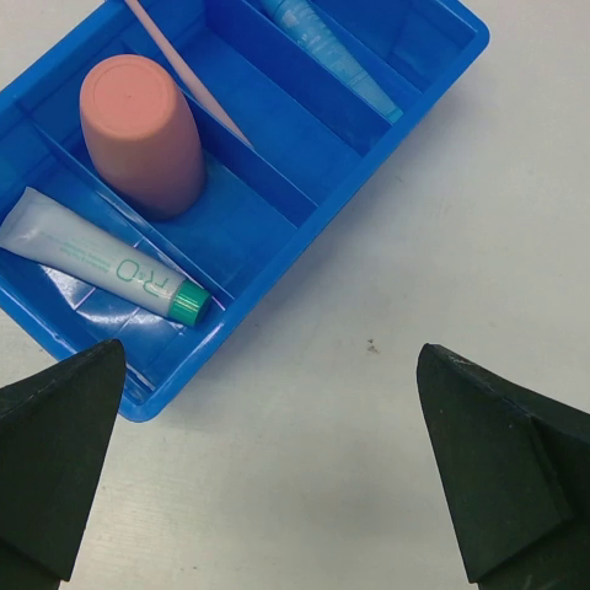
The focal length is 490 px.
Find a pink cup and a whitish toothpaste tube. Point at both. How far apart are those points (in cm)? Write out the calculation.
Pink cup: pixel (138, 119), depth ≈ 26.5 cm
Whitish toothpaste tube: pixel (44, 232), depth ≈ 33.6 cm
Difference across the image ≈ 10.1 cm
Depth difference = 33.6 - 26.5 = 7.1 cm
Straight-line distance = sqrt(difference across the image^2 + depth difference^2) = sqrt(10.1^2 + 7.1^2) = 12.3 cm
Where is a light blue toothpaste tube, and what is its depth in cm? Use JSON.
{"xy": [296, 17], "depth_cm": 37.4}
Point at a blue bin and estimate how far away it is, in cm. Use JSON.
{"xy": [321, 140], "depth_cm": 38.8}
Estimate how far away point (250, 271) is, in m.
0.36
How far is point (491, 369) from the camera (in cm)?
37.5
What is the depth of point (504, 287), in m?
0.39
